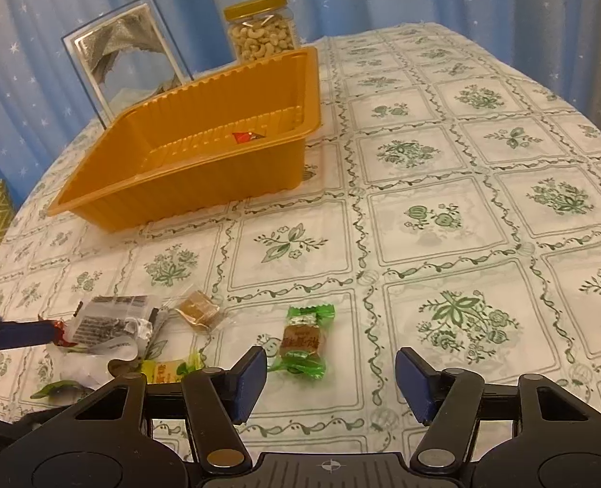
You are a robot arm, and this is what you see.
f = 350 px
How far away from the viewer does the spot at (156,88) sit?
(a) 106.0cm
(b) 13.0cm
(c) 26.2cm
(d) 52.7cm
d
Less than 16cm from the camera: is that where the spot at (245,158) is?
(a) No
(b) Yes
a
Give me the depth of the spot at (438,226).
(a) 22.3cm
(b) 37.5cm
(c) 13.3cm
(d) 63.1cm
a
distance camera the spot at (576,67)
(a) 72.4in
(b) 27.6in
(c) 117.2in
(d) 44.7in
b
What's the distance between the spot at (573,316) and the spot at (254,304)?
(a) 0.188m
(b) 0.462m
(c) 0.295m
a
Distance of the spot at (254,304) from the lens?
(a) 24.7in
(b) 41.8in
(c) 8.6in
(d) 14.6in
c
